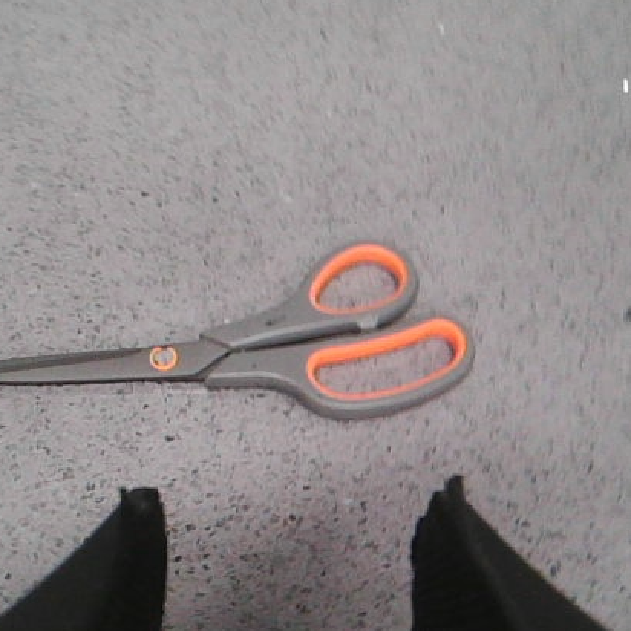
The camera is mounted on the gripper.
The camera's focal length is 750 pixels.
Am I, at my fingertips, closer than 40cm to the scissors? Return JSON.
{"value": true}

